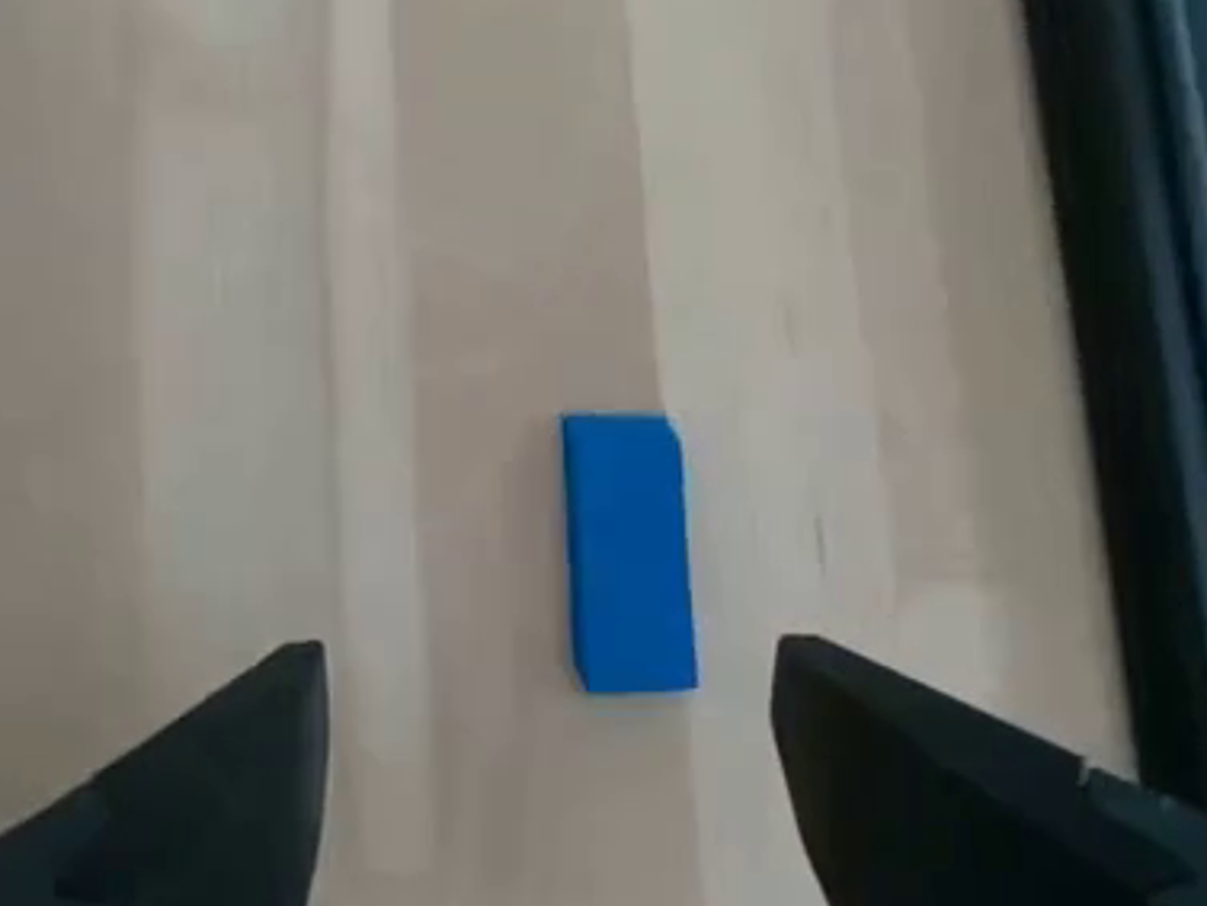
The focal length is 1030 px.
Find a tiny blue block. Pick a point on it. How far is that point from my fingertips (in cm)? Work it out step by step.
Where the fingertips would meet: pixel (574, 706), depth ~ 10.9 cm
Tiny blue block: pixel (625, 552), depth ~ 16.5 cm
Ahead = object depth - fingertip depth = 16.5 - 10.9 = 5.6 cm
Right of the fingertips ~ 1.4 cm
Down from the fingertips ~ -1.5 cm
Total distance = sqrt(ahead**2 + right**2 + down**2) = sqrt(5.6**2 + 1.4**2 + (-1.5)**2) = 6.0 cm
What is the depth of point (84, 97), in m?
0.15
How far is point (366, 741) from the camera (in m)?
0.15
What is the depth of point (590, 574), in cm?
16.2
